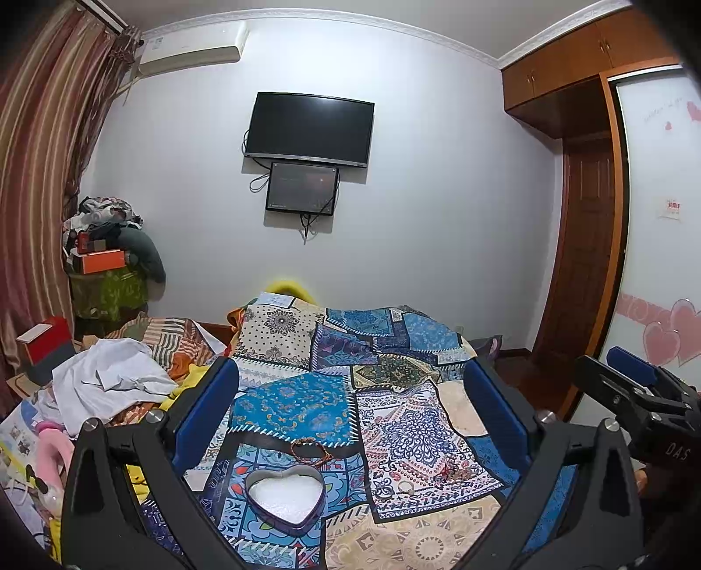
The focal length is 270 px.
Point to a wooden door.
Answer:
(583, 246)

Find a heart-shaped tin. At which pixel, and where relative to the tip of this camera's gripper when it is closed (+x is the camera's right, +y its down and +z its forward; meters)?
[286,493], offset (-0.079, 0.223, 0.118)

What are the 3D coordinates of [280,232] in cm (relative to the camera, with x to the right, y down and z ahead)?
(-42.6, -30.6, 157.4)

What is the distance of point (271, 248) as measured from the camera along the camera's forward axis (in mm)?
1588

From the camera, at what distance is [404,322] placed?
1009mm

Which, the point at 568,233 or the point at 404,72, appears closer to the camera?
the point at 404,72

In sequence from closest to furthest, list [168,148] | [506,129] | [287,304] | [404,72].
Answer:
[287,304] → [168,148] → [404,72] → [506,129]

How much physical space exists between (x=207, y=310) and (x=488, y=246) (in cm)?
203.0

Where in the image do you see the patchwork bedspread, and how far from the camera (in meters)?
(386,421), 0.419 meters

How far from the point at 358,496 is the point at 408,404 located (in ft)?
0.731

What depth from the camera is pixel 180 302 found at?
5.125 ft

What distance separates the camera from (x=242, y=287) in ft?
5.286

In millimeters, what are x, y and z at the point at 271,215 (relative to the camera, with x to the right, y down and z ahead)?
(-478, -405, 1543)

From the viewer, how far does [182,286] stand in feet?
5.056

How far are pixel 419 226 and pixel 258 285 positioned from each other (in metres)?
1.097

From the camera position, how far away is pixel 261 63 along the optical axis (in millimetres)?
1278

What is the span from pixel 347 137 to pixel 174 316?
1.636 m

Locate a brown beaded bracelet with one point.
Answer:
(311,452)

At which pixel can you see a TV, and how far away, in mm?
[309, 130], 1390 mm

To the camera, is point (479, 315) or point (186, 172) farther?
point (479, 315)

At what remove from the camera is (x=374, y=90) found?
4.716ft

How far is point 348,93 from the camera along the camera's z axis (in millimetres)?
1421
